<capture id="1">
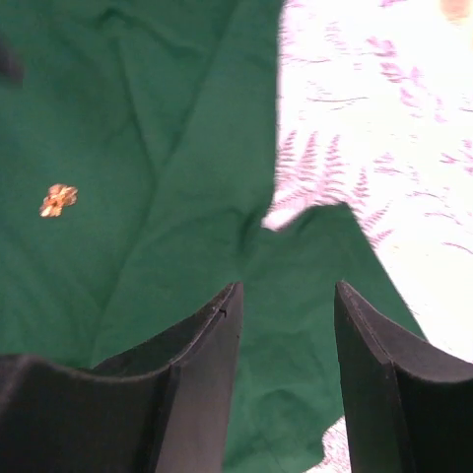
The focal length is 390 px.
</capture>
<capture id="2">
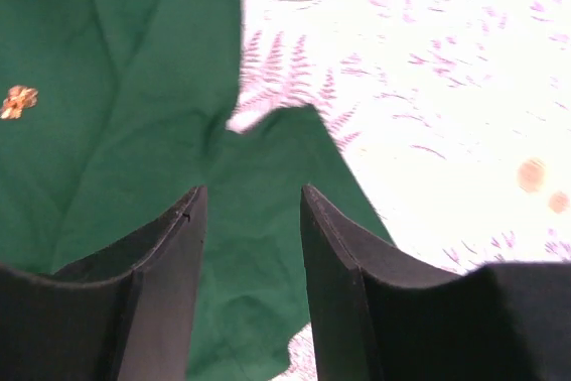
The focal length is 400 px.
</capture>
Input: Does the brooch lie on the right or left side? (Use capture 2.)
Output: left
